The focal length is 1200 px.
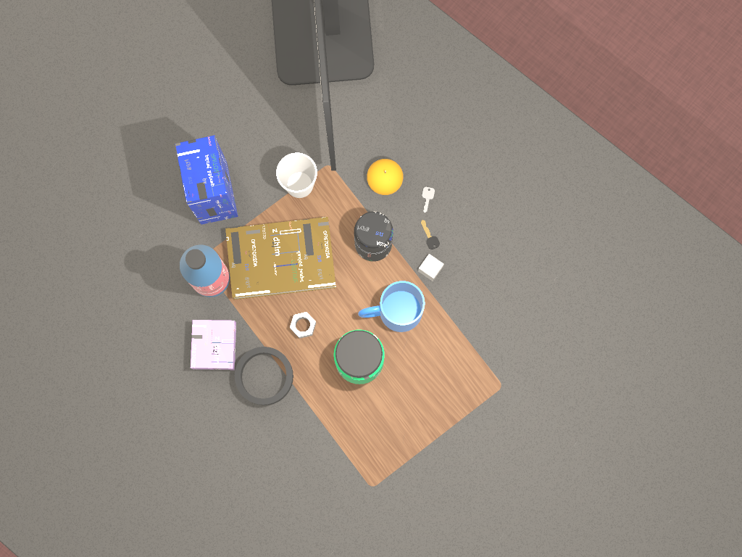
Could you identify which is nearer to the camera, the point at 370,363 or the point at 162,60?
the point at 370,363

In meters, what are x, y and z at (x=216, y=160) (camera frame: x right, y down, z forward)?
(-0.245, -0.186, 1.894)

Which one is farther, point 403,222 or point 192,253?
point 403,222

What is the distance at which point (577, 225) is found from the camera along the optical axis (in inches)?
80.65

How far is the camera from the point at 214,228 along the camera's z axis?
204.8 centimetres

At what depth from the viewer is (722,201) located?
2935 millimetres

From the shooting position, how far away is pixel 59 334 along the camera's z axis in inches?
79.43

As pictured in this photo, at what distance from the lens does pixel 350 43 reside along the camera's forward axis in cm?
209.2

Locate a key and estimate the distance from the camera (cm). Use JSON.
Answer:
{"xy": [427, 196], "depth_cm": 205.3}

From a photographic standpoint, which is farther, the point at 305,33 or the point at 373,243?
the point at 305,33

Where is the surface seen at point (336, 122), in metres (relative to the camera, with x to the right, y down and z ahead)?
(-0.060, -0.271, 2.079)

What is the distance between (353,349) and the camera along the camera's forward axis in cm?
190.5

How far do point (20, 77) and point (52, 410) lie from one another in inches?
22.95

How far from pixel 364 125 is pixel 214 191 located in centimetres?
32.9

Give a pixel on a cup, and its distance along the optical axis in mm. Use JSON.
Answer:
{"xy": [297, 174], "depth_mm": 2058}

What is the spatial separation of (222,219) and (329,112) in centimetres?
45.7

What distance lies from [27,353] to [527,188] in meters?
0.893

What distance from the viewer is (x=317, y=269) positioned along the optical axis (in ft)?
6.604

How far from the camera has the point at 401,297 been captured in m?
2.023
